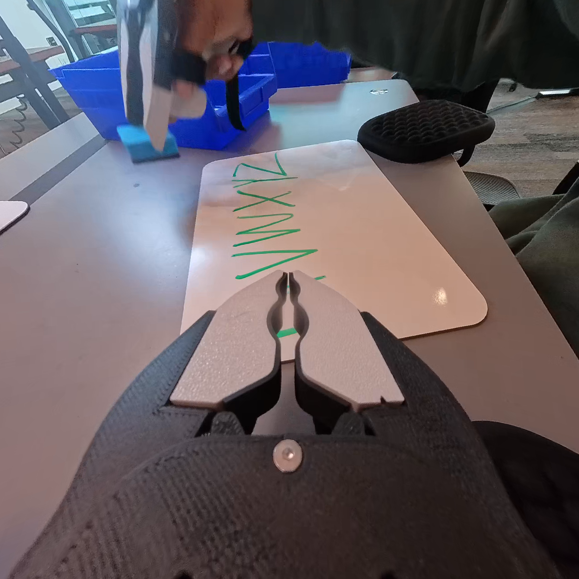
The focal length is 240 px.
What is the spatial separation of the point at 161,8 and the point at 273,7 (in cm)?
11.9

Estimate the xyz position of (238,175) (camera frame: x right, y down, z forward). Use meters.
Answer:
(-0.070, -0.156, 0.331)

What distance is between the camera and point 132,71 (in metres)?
0.240

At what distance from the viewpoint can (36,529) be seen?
0.125 metres

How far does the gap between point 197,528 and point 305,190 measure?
30.1 centimetres

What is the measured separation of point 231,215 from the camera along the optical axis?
27.6cm

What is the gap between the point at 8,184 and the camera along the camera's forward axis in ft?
1.238

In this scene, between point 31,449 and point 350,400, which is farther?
point 31,449

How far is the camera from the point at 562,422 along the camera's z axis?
133mm

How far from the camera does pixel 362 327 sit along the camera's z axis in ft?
0.291

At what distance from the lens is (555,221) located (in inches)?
8.16

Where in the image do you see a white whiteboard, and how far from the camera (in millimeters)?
(360, 235), 237 millimeters

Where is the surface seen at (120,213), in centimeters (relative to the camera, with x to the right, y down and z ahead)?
(-20.9, -9.3, 30.0)

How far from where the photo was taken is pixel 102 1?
3978 mm

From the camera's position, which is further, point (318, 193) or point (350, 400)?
point (318, 193)

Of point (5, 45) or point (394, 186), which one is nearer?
point (394, 186)

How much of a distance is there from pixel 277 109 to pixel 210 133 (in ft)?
0.618

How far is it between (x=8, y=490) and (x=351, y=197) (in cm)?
34.5
